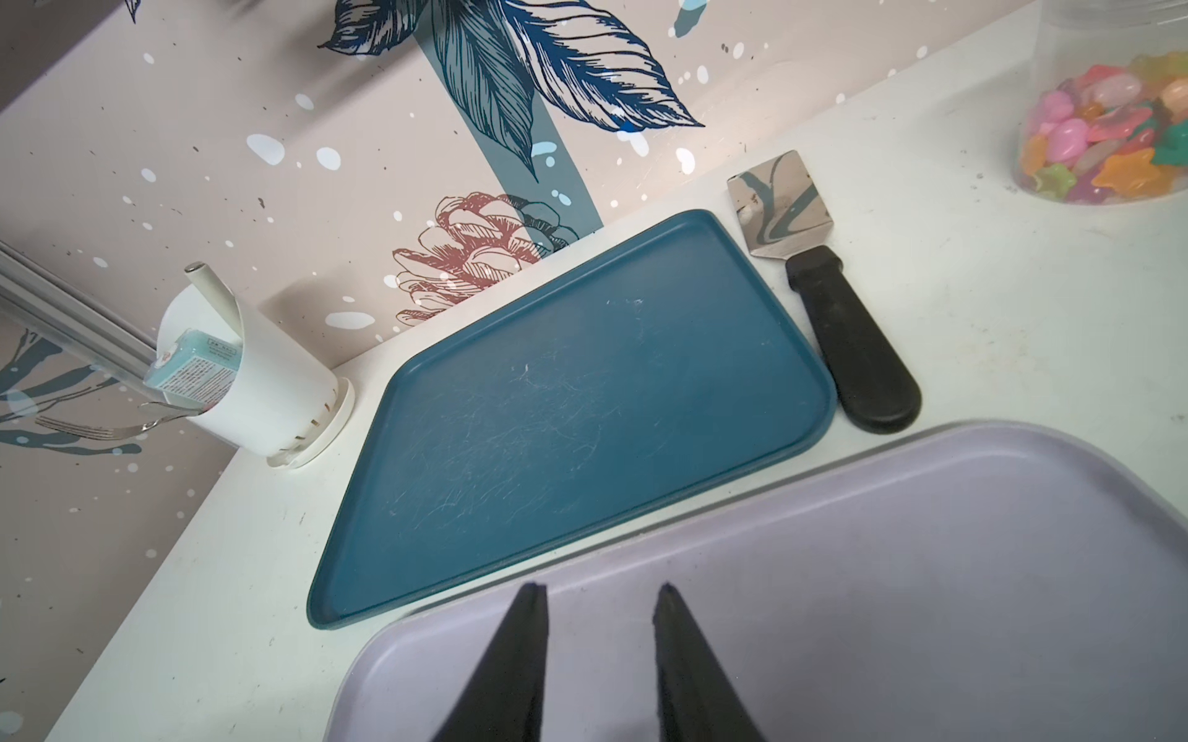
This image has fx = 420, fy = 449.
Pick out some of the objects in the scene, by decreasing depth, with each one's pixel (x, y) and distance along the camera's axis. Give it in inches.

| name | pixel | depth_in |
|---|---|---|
| white utensil holder | [282, 405] | 16.8 |
| light blue box | [200, 367] | 15.9 |
| black handled spatula | [781, 213] | 13.7 |
| blue tray | [660, 370] | 11.7 |

